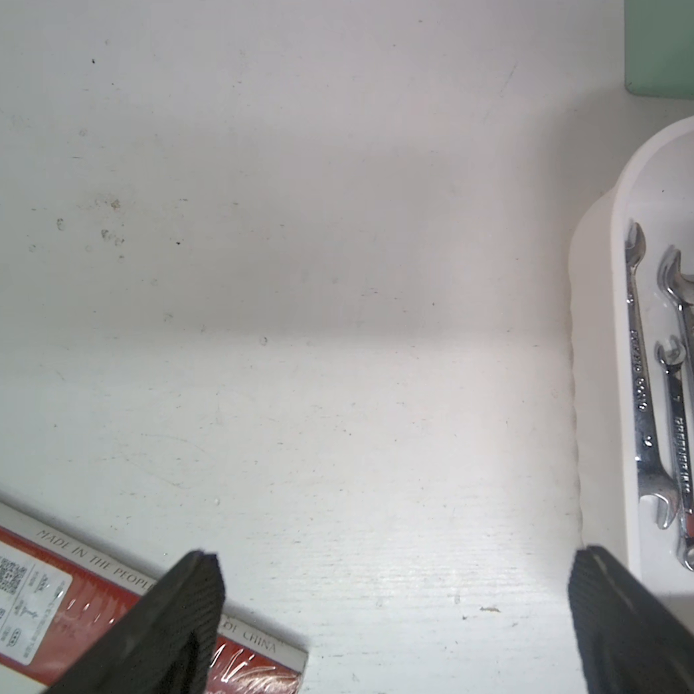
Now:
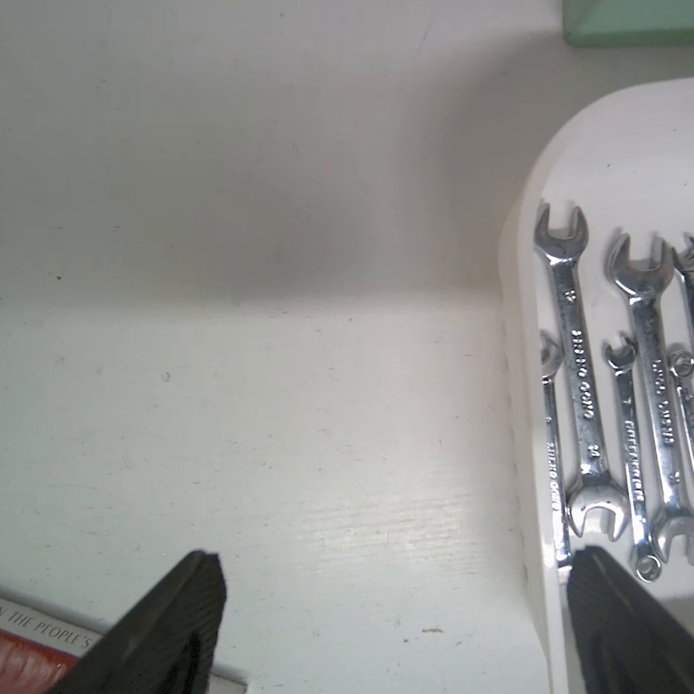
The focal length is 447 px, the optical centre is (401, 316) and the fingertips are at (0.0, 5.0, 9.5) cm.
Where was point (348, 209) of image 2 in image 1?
[439, 209]
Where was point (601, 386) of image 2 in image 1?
[654, 383]
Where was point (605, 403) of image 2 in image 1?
[657, 398]
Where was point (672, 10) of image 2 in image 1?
out of view
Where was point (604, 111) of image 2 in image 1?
[675, 134]
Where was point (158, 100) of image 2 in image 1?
[282, 103]
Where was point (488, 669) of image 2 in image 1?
[541, 653]
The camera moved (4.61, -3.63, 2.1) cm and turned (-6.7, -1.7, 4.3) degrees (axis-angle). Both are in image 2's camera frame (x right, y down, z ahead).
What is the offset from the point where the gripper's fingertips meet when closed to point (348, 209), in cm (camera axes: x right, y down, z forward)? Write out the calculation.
In image 1: (439, 209)
Lens distortion: small
Corrected for the turn = (439, 209) rotated by (6.7, 1.7, -4.3) degrees = (444, 148)
Disparity in x = 444 - 348 = 96 px
Pixels from centre = 444 - 401 = 43 px
Depth = (focal length * move right - pixels from centre * move ahead) / disparity = (447 * 4.61 - 43 * 2.1) / 96 = (2060.67 - 90.3) / 96 = 1970.37 / 96 = 20.5 cm
Right of the camera ~ -2.4 cm
Down from the camera ~ -4.6 cm
Offset = (right, down, depth) - fingertips = (-2.4, -4.6, 20.5) - (0.0, 5.0, 9.5) = (-2.4, -9.6, 11.0) cm
Would closing now pinch that exact spot? no
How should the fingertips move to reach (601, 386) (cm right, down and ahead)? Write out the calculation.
In image 1: (654, 383)
Lens distortion: small
Corrected for the turn = (654, 383) rotated by (6.7, 1.7, -4.3) degrees = (672, 311)
Disparity in y = 311 - 386 = -75 px
Pixels from centre = 311 - 316 = -5 px
Depth = (focal length * move down - pixels from centre * move ahead) / disparity = (447 * (-3.63) - (-5) * 2.1) / (-75) = (-1622.61 - (-10.5)) / (-75) = -1612.11 / (-75) = 21.5 cm
Right of the camera ~ 9.6 cm
Down from the camera ~ 3.2 cm
Offset = (right, down, depth) - fingertips = (9.6, 3.2, 21.5) - (0.0, 5.0, 9.5) = (9.6, -1.8, 12.0) cm
Would closing now pinch that exact spot? no
